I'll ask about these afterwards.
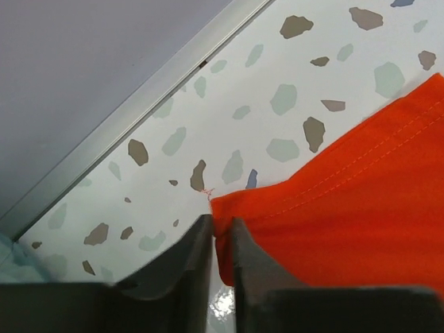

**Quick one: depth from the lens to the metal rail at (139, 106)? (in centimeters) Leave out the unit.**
22

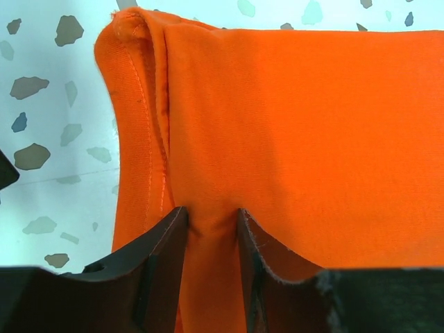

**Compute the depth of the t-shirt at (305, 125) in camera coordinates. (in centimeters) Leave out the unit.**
15

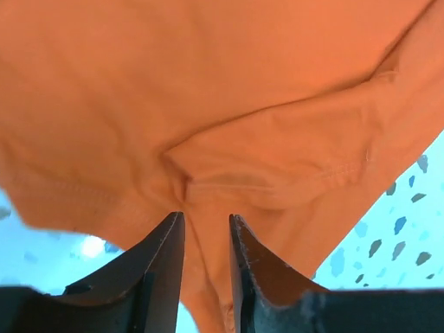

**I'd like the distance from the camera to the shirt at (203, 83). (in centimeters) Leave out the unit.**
21

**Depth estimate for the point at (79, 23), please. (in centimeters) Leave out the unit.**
18

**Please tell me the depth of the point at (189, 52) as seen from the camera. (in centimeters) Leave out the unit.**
20

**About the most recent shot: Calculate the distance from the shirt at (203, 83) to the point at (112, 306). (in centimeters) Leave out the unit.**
18

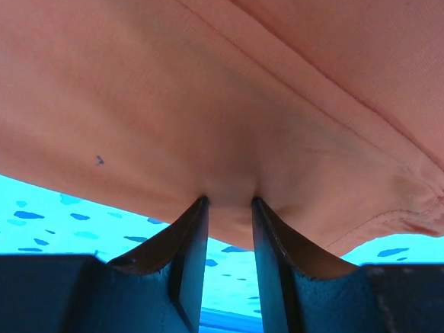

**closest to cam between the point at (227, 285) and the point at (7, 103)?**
point at (7, 103)

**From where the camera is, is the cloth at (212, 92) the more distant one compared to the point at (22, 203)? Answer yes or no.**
no

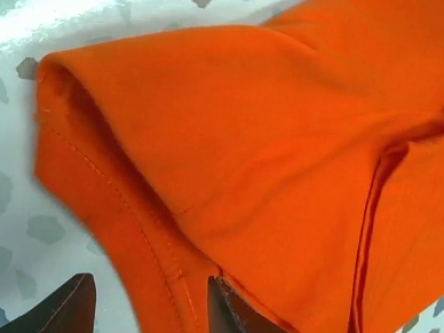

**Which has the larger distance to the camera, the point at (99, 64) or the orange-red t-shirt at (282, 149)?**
orange-red t-shirt at (282, 149)

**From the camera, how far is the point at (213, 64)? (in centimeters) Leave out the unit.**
18

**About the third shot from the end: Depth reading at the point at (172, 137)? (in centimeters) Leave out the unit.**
21

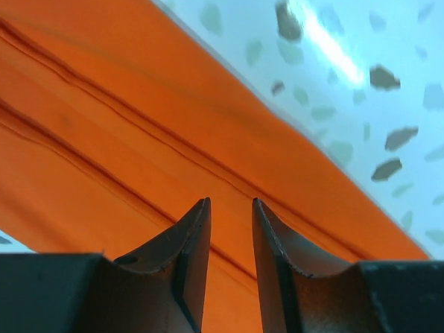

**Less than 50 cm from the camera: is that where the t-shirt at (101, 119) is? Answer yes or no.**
yes

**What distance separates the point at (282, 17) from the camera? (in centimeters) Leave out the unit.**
15

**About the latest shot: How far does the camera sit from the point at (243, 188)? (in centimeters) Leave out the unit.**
21

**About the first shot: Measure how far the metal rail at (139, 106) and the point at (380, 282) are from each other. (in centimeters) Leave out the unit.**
18

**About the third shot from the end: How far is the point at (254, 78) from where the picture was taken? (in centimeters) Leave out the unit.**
9

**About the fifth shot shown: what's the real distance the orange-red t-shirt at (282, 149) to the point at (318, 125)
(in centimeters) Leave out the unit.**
2

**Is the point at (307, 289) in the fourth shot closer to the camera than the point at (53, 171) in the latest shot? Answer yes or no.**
yes

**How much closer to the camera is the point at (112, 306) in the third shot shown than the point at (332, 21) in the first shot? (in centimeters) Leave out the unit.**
13

